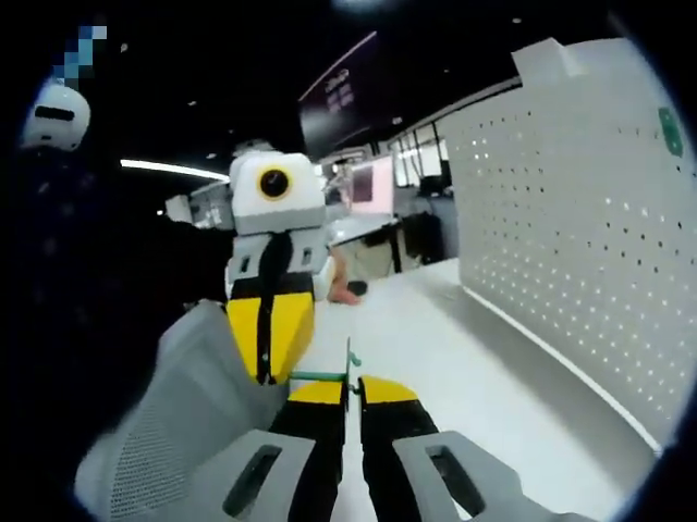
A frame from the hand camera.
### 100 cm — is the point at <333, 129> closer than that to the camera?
Yes

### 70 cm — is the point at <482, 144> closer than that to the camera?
Yes

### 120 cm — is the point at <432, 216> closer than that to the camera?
No

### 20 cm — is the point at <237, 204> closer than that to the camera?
Yes

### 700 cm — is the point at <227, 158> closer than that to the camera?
Yes

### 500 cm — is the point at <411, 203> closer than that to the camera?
Yes

